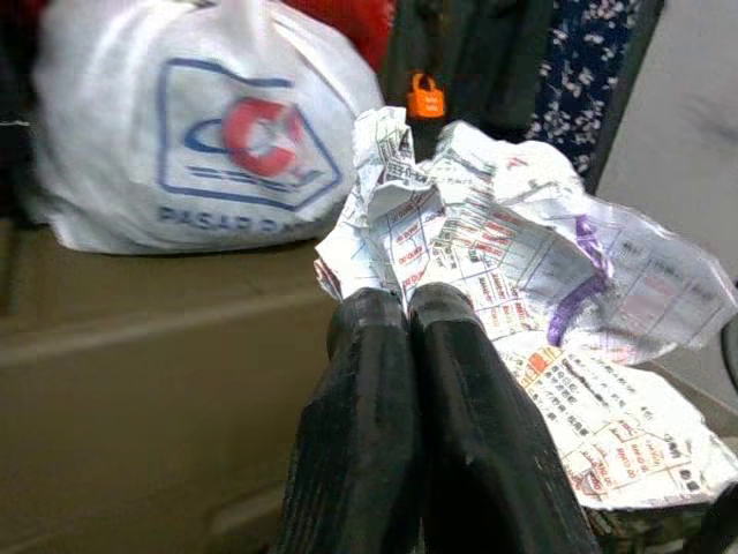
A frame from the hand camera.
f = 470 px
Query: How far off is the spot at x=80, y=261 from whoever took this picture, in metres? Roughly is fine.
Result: 0.38 m
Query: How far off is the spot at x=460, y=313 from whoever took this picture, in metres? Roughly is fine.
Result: 0.09 m
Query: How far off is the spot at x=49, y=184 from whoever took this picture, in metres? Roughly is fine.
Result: 0.37 m
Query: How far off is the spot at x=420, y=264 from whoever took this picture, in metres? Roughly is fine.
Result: 0.12 m
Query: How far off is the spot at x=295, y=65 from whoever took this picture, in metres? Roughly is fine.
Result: 0.38 m
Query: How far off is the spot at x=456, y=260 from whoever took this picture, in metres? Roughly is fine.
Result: 0.13 m
